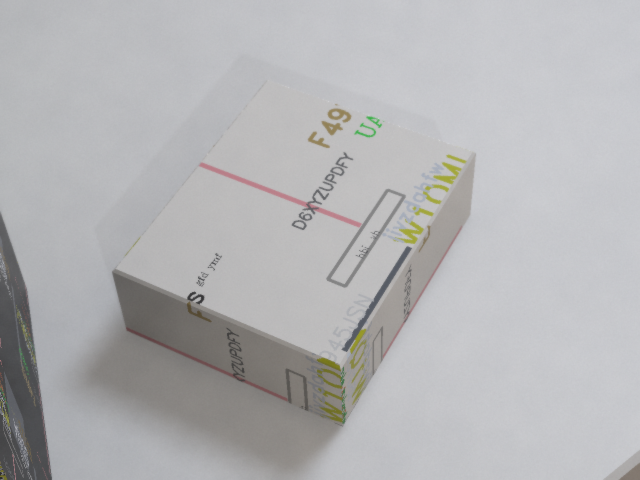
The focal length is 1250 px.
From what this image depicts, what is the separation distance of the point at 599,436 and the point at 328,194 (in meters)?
0.097

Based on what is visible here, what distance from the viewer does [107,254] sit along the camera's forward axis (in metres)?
0.370

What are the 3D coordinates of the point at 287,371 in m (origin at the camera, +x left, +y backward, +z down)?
(0.008, -0.323, 0.034)

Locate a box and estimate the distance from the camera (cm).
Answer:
[298, 248], 33.3 cm

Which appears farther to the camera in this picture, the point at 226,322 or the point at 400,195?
the point at 400,195

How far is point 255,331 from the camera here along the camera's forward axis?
317 mm

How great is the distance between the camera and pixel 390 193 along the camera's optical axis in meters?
0.345

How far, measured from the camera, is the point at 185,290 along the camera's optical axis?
325mm

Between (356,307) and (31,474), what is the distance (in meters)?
0.090

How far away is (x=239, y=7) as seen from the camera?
1.448 feet

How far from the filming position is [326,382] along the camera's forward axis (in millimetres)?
317

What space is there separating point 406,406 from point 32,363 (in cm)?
10.0

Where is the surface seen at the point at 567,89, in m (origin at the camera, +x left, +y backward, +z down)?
(-0.081, -0.410, -0.049)

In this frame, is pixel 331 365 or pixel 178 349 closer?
pixel 331 365

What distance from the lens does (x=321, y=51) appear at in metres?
0.425

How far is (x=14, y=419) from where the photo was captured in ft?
0.899
